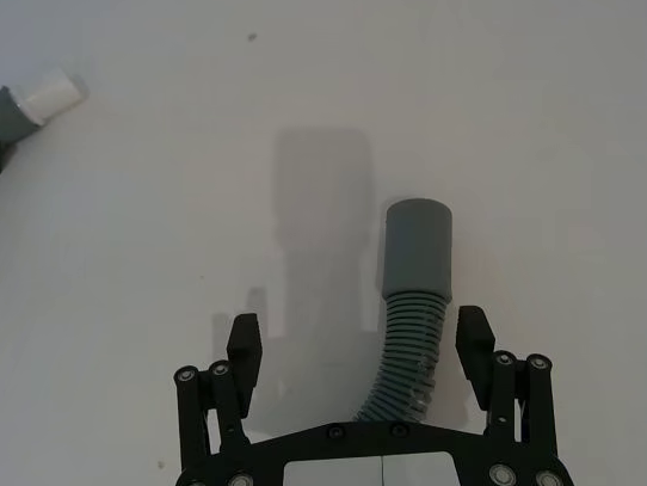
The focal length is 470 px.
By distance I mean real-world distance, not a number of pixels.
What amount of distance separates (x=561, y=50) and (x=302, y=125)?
0.483 ft

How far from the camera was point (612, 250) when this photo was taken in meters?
0.216

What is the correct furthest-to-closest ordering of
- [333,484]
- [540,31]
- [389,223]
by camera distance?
[540,31] → [389,223] → [333,484]

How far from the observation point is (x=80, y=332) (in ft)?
0.734

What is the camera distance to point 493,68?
0.811 feet

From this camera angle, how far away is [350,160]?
23.7cm

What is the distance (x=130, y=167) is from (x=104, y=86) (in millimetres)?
58

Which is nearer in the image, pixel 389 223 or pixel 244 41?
pixel 389 223

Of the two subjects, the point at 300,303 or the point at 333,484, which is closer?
the point at 333,484

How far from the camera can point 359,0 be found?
26.6 cm

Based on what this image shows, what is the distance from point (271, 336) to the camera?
0.213 m

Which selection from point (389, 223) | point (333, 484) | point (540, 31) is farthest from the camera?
point (540, 31)

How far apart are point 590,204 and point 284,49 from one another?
0.180 m

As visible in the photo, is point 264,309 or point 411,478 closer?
point 411,478

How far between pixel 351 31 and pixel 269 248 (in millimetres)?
134

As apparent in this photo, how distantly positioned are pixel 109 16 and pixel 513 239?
0.265 meters

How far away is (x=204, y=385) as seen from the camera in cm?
14.6

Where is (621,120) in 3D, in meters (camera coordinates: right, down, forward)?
(0.151, -0.062, 0.231)

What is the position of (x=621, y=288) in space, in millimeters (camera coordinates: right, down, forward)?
(137, 21, 211)

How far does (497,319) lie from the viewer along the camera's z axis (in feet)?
0.691

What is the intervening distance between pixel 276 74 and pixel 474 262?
0.474 feet

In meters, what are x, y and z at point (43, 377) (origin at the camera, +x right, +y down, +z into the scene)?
(-0.128, 0.062, 0.219)

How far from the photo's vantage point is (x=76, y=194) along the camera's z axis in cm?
24.6
